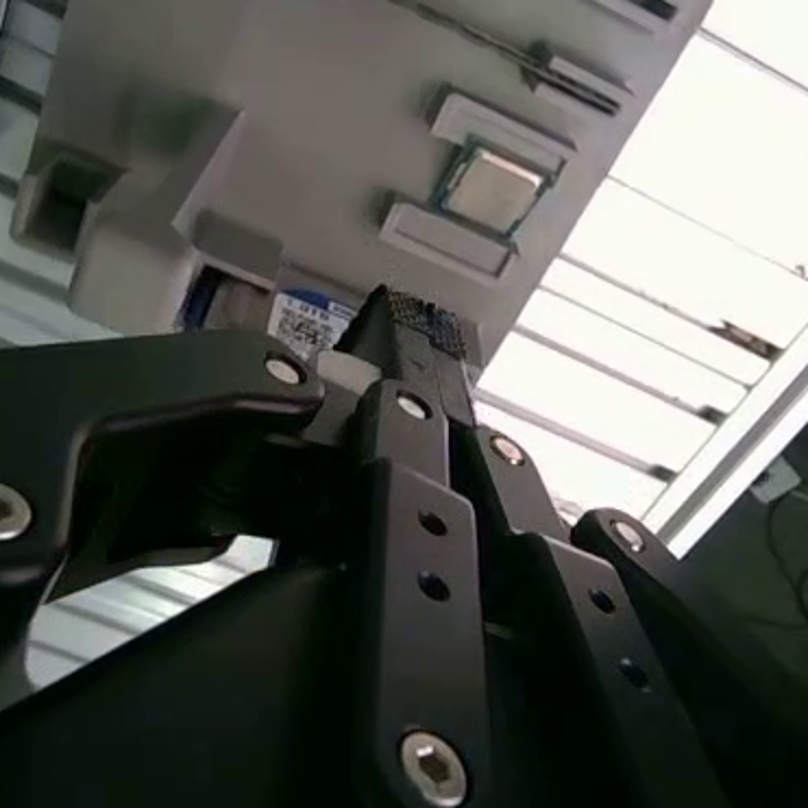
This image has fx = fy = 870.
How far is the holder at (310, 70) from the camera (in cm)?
34.3
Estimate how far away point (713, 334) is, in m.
0.394
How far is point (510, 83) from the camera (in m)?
0.329
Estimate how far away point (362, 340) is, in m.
0.160
